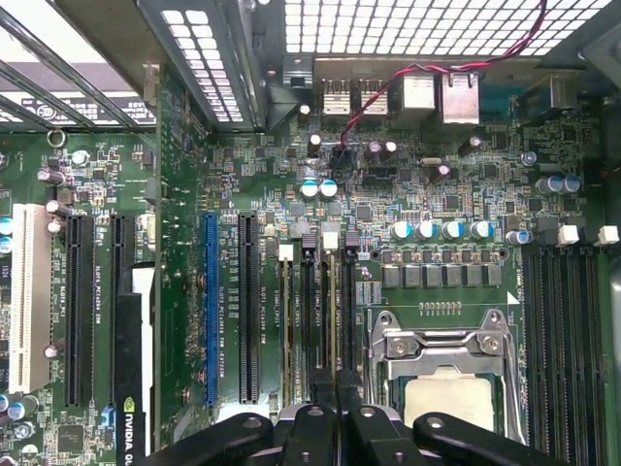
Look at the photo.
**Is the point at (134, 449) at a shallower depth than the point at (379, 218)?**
yes

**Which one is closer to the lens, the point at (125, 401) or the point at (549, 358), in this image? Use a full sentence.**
From the camera's viewpoint, the closer of the point at (125, 401) and the point at (549, 358) is the point at (125, 401).

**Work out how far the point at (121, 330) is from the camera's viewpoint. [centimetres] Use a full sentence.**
By my estimate, the point at (121, 330) is 11.9cm from the camera.

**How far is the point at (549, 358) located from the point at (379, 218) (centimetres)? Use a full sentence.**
Measured in 3D, the distance from the point at (549, 358) to the point at (379, 218) is 11.2cm.

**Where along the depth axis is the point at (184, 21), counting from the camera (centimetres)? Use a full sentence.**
In camera coordinates, the point at (184, 21) has a depth of 10.4cm.

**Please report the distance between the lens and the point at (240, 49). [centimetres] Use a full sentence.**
From where the picture was taken, the point at (240, 49) is about 12.1cm away.

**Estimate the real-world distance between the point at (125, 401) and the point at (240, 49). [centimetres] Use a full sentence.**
The distance separating the point at (125, 401) and the point at (240, 49) is roughly 11.6cm.

